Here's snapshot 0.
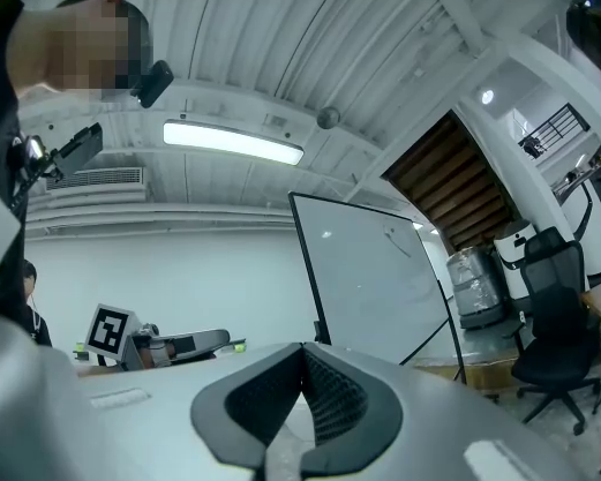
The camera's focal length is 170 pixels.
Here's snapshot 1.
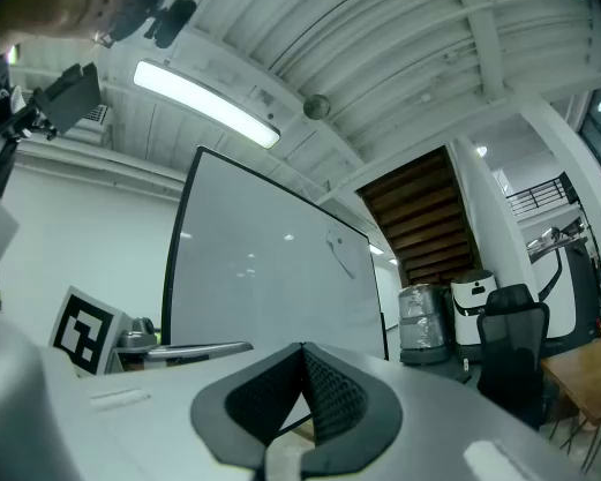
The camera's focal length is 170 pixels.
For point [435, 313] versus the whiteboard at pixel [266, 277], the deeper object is point [435, 313].
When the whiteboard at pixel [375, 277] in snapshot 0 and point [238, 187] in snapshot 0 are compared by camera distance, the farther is point [238, 187] in snapshot 0.
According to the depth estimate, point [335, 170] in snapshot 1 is 7 ft from the camera.
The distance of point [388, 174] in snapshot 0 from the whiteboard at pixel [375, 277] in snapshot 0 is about 7 ft.
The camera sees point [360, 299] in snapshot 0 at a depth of 2 ft.
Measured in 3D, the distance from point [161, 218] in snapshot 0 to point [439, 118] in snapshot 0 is 11 ft.
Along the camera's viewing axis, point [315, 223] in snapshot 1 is 3 ft out.
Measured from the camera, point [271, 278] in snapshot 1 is 2 ft away.
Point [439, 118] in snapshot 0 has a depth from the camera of 5 ft.
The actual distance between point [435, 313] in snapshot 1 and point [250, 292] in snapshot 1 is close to 8 ft.
